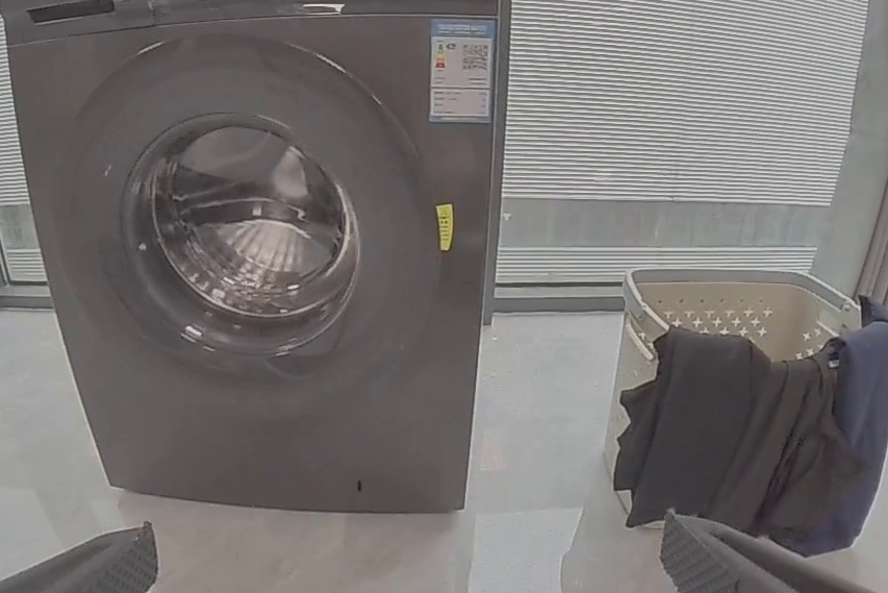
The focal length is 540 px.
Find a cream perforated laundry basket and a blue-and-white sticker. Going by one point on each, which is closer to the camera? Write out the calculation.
Cream perforated laundry basket: pixel (789, 314), depth ≈ 83.1 cm
Blue-and-white sticker: pixel (463, 42), depth ≈ 53.6 cm
Depths: 53.6 < 83.1
Answer: blue-and-white sticker
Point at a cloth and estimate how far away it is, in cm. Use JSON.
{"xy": [734, 437], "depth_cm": 60.4}
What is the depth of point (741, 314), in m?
0.864
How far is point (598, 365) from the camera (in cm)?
119.7
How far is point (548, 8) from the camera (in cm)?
123.4
